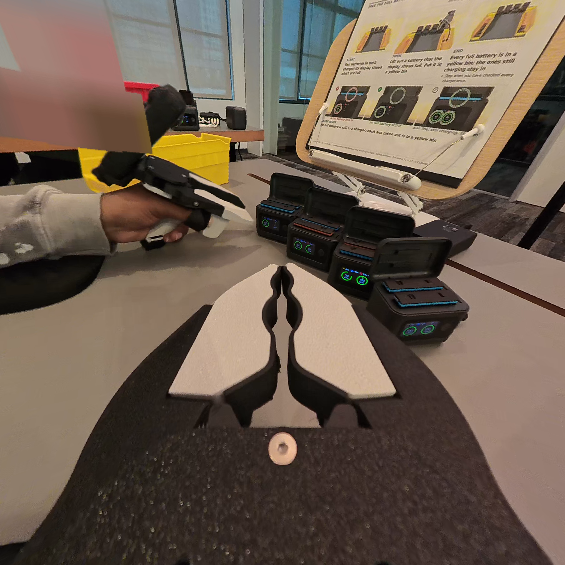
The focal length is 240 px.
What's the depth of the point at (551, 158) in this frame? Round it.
101 in.
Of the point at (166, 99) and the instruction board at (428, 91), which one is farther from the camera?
The instruction board at (428, 91).
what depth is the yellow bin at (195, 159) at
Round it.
20 in.
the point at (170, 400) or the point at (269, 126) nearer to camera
The point at (170, 400).
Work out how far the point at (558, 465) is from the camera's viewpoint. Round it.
6 in.
